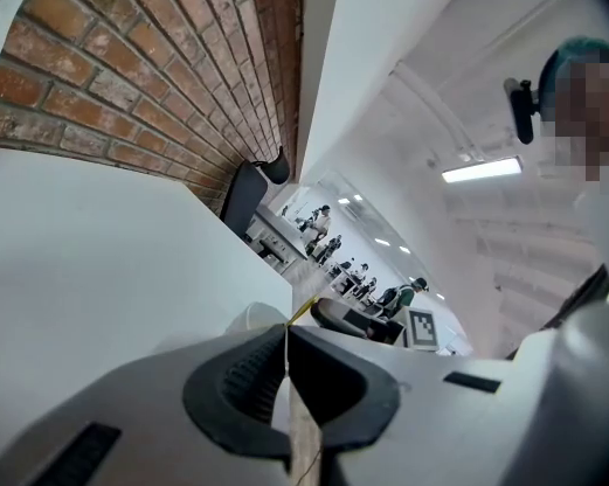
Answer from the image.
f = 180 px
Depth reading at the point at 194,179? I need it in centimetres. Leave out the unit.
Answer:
67.6
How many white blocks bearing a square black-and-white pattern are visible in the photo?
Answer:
There is one such block visible.
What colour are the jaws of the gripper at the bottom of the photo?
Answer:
Black
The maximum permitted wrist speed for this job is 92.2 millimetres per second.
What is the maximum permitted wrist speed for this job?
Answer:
The maximum permitted wrist speed is 92.2 millimetres per second.
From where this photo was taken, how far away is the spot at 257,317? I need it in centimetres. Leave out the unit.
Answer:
24.0
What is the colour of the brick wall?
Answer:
The brick wall is reddish-brown.
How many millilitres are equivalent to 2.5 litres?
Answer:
There are 2,500 millilitres in 2.5 litres.
